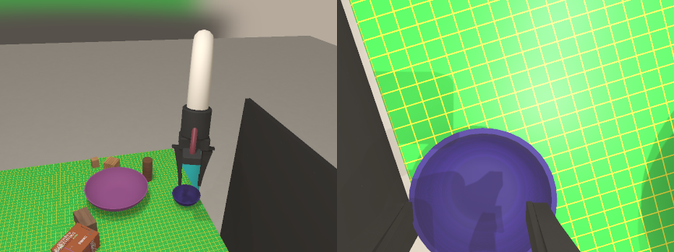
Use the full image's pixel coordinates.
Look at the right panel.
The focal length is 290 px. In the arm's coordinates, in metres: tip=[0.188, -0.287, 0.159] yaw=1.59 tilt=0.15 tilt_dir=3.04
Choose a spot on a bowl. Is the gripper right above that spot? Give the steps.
Bowl: pixel (478, 195)
Going straight down, the gripper lands at: (476, 174)
Gap right in the picture ≈ 0.002 m
Gap up in the picture ≈ -0.014 m
Picture right, in the arm's axes = (cos(yaw), sin(yaw)) = (cos(1.59), sin(1.59)) = (-0.019, 1.000)
Picture up, in the arm's axes = (-sin(yaw), cos(yaw)) = (-1.000, -0.019)
Move = gap right × picture right + gap up × picture up = 0.002 × (-0.019, 1.000) + (-0.014) × (-1.000, -0.019) = (0.014, 0.002) m
Target = tip + move = (0.188, -0.287) + (0.014, 0.002) = (0.202, -0.285) m
Length of the move = √(0.014² + 0.002²) = 0.014 m
Lined up (within 0.02 m)? 0.014 < 0.02, so yes
